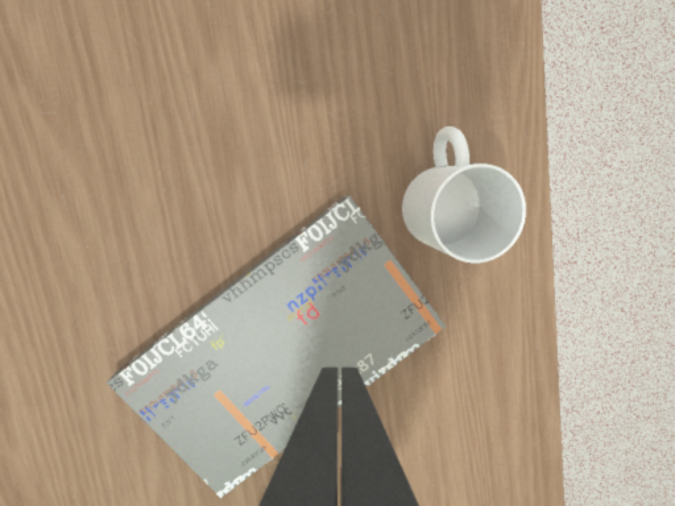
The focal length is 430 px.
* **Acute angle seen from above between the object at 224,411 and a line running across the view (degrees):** 37
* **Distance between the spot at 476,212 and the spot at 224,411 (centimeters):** 27.8
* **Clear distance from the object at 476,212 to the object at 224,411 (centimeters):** 2.6
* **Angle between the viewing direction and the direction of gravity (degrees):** 12
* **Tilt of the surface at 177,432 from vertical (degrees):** 90
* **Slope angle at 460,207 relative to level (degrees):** 0
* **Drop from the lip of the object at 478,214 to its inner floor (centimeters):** 7.1
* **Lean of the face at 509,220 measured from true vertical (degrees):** 0
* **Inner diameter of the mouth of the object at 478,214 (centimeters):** 6.7
